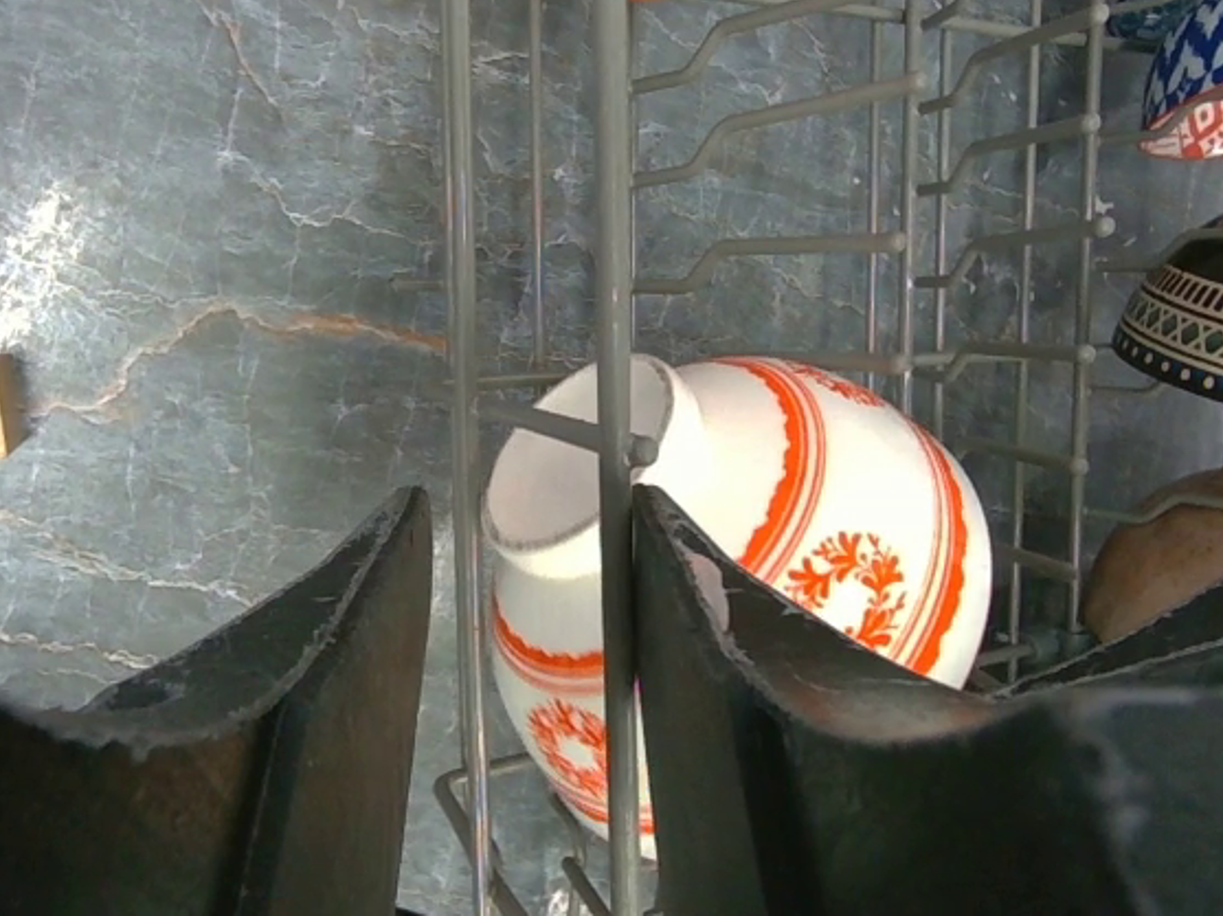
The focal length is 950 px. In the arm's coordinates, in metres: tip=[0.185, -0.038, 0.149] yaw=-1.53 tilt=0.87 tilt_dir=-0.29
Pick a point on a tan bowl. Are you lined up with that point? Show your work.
Tan bowl: pixel (1171, 554)
Going straight down, the gripper lands at: (356, 421)
Error right in the image ≈ 0.260 m
Error up in the image ≈ -0.051 m
Image right, in the arm's axes = (cos(yaw), sin(yaw)) = (cos(-1.53), sin(-1.53)) = (0.041, -0.999)
Image up, in the arm's axes = (-sin(yaw), cos(yaw)) = (0.999, 0.041)
Move = error right · image right + error up · image up = 0.260 · (0.041, -0.999) + (-0.051) · (0.999, 0.041) = (-0.040, -0.262) m
Goal = tip + move = (0.185, -0.038) + (-0.040, -0.262) = (0.145, -0.300) m
Distance to move = √((-0.040)² + (-0.262)²) = 0.265 m
Lined up (within 0.02 m)? 0.265 ≥ 0.02, so no
